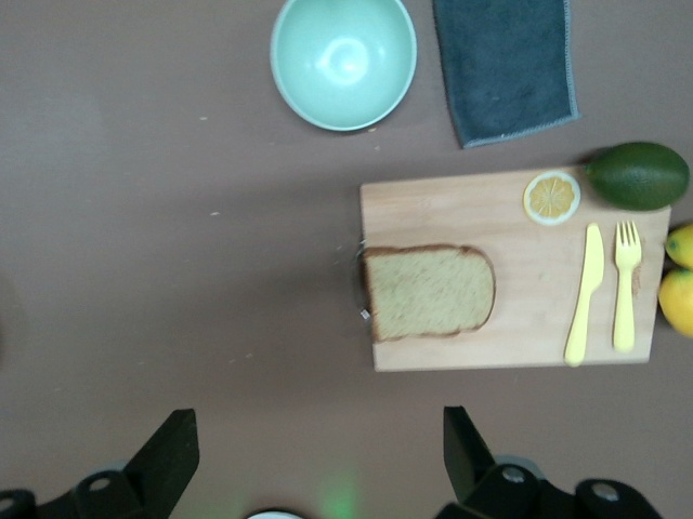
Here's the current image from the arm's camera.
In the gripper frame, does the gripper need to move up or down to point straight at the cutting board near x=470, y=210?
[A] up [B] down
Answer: A
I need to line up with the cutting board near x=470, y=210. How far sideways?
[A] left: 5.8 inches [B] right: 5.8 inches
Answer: B
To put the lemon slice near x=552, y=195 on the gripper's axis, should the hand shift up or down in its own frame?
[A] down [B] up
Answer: B
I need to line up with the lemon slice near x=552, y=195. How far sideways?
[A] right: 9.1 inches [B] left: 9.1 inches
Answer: A
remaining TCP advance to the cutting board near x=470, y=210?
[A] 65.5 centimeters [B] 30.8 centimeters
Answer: B
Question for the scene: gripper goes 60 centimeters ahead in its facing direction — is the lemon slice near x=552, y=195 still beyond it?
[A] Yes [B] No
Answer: B
